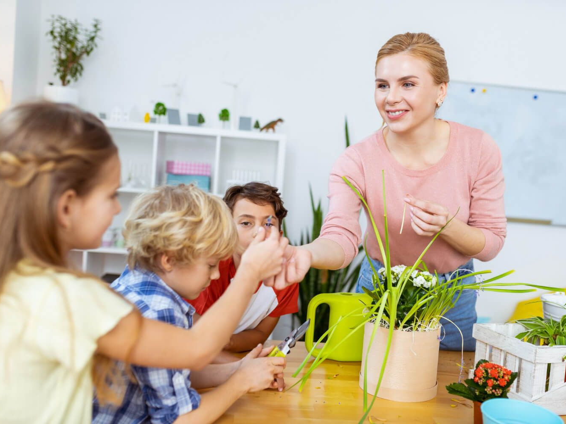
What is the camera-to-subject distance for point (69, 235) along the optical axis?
893mm

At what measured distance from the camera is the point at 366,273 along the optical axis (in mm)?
1868

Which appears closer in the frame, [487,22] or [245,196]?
[245,196]

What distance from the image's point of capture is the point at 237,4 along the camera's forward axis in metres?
3.71

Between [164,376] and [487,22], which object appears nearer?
[164,376]

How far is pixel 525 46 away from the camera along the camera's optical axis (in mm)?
3872

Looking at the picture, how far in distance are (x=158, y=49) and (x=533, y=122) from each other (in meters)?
2.76

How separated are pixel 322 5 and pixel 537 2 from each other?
158 cm

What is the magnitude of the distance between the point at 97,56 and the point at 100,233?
309 cm

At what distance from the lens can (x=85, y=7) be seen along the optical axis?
11.9 feet

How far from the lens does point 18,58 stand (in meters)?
3.39

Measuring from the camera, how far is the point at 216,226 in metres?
1.19

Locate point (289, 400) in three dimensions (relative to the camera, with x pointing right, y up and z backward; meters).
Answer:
(0.02, -0.44, -1.24)

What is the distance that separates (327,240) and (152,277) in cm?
59

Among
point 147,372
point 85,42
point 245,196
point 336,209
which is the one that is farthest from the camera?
point 85,42

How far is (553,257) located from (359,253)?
1.55 m

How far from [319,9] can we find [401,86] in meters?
2.32

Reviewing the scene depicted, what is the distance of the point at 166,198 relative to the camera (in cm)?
120

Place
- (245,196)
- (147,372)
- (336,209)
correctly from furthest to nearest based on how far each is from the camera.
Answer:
1. (245,196)
2. (336,209)
3. (147,372)

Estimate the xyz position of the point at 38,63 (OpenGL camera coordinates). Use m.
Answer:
(-1.69, 1.03, -3.67)

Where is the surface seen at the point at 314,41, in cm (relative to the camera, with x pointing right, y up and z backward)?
(23, 121, -376)

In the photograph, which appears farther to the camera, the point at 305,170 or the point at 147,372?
the point at 305,170

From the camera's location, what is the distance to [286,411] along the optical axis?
46.9 inches
